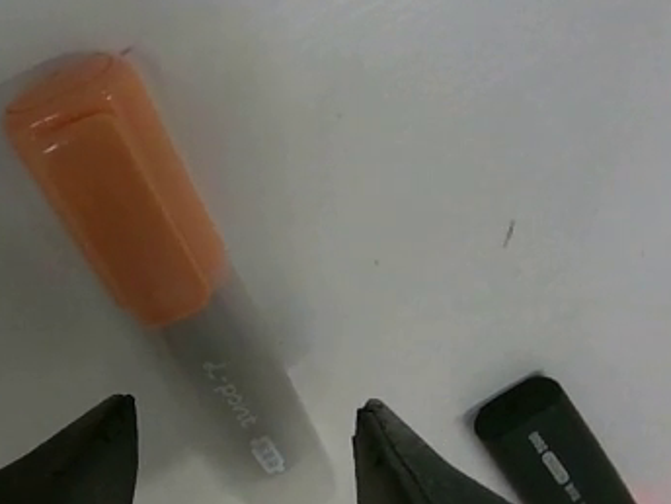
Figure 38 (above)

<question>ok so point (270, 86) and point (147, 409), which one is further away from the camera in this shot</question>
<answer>point (147, 409)</answer>
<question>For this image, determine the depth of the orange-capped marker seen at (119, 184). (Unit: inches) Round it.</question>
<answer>5 inches</answer>
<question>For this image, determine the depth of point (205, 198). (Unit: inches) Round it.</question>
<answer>6 inches</answer>
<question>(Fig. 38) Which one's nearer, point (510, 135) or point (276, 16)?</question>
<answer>point (276, 16)</answer>
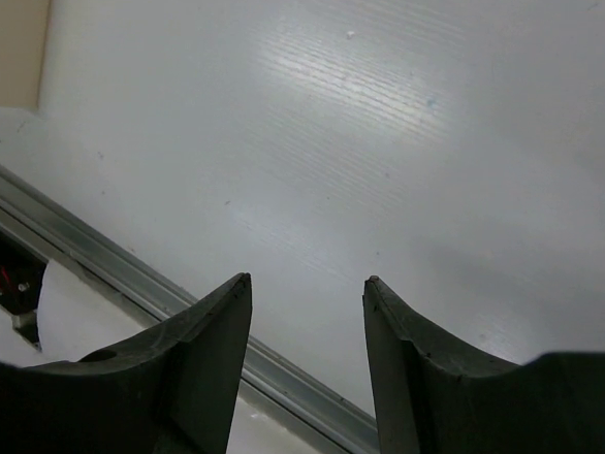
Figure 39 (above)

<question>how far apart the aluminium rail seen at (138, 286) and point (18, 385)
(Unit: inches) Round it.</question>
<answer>17 inches</answer>
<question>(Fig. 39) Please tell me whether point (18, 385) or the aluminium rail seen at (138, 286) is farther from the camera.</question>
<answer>the aluminium rail seen at (138, 286)</answer>
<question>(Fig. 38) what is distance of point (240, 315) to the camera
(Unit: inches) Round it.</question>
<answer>6 inches</answer>
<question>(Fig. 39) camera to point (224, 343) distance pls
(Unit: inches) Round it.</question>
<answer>4 inches</answer>
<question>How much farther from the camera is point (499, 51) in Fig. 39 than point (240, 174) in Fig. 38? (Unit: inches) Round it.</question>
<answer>5 inches</answer>
